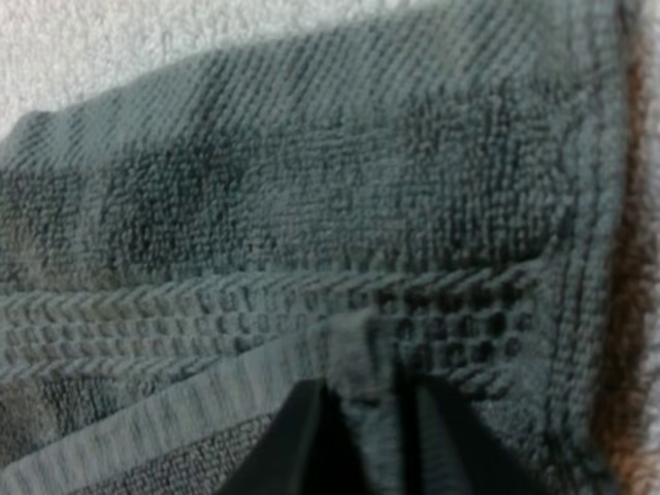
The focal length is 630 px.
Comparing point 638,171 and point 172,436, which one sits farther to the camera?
point 172,436

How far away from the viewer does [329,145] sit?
12.2 centimetres

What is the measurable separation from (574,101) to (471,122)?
0.64 inches

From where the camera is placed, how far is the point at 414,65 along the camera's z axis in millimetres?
113

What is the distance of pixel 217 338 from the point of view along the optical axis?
13.7 centimetres

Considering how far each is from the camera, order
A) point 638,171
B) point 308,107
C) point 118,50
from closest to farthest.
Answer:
point 638,171
point 308,107
point 118,50

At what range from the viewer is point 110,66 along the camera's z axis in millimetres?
164

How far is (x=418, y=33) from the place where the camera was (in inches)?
4.43

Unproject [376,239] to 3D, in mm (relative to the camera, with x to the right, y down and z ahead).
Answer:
(7, -3, 115)

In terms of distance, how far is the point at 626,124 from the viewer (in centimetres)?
9.5

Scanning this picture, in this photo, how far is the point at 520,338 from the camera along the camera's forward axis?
0.346ft

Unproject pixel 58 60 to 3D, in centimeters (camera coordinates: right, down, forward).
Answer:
(-7.8, -5.5, 17.7)

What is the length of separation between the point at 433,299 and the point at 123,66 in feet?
0.341

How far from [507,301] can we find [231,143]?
0.066 m

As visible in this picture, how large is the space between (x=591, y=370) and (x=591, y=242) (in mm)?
20

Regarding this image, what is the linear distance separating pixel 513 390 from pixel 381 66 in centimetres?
6.2

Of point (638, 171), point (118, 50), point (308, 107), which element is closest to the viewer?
point (638, 171)

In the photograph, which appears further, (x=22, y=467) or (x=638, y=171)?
(x=22, y=467)

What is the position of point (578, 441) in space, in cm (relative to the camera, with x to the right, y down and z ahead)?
(3.8, 2.9, 10.0)

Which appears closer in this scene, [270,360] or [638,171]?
[638,171]

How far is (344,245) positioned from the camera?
0.119 meters

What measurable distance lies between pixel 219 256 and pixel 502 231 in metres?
0.065

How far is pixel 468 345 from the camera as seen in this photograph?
11.0 centimetres
